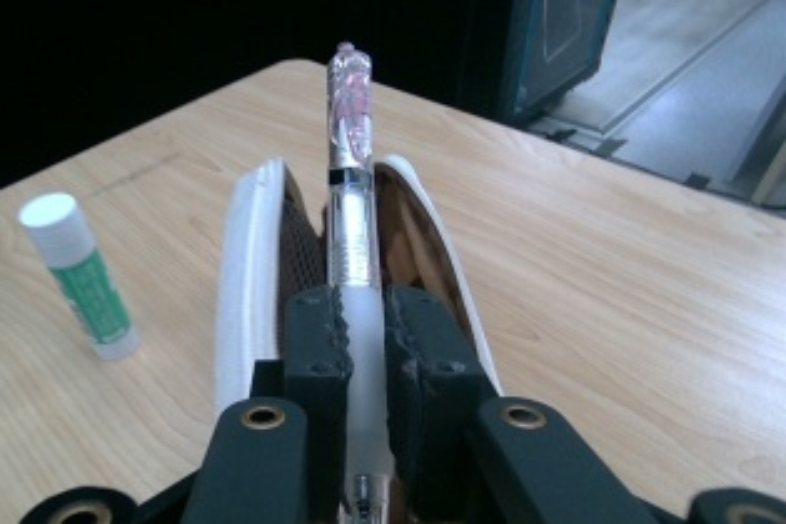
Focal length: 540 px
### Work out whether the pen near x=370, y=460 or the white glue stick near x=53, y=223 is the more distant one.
the white glue stick

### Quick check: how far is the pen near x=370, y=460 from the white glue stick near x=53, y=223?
202 mm

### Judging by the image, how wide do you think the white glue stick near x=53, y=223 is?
22 mm

